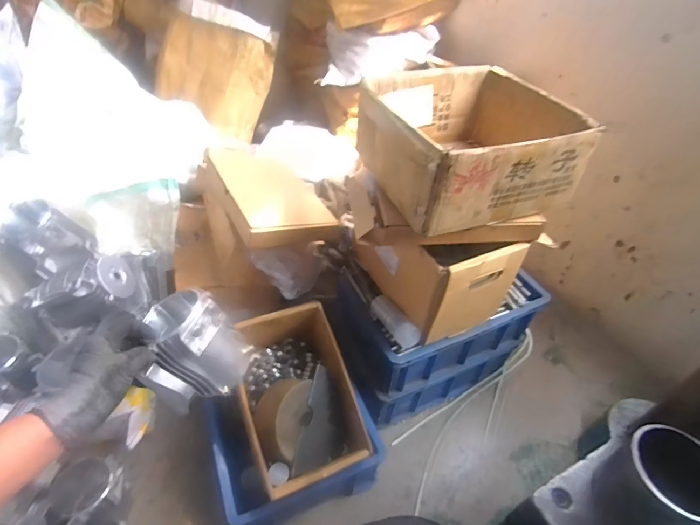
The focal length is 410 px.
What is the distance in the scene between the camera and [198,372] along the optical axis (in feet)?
1.863

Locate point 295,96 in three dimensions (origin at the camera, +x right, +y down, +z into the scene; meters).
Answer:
(-0.219, -0.666, 1.629)

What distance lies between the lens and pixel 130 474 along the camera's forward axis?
0.814m

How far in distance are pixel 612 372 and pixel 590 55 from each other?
31.89 inches

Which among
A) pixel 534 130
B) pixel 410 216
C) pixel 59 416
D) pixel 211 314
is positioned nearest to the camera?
pixel 59 416

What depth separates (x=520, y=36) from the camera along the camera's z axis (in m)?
1.106

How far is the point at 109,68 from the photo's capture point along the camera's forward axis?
1082 mm

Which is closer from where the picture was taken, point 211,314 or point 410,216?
point 211,314

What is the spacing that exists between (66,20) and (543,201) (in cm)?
116.1

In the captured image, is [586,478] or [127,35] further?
[127,35]

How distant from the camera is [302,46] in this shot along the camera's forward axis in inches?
59.49

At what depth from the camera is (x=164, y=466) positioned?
82.3 cm

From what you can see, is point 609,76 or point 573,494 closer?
point 573,494

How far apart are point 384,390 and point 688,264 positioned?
72.6 centimetres

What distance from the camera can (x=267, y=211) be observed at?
0.764 meters

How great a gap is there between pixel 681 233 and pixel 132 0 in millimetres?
1861

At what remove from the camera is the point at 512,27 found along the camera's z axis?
3.671 feet

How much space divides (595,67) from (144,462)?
1.335 m

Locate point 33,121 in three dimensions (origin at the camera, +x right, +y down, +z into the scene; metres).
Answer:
(-0.795, -0.354, 1.020)

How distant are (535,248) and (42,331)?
1.243m

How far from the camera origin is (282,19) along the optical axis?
1527 mm

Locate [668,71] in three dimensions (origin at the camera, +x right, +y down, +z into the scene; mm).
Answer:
(672, -403, 858)

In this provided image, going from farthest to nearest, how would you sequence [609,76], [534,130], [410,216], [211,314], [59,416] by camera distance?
[609,76] > [534,130] > [410,216] > [211,314] > [59,416]
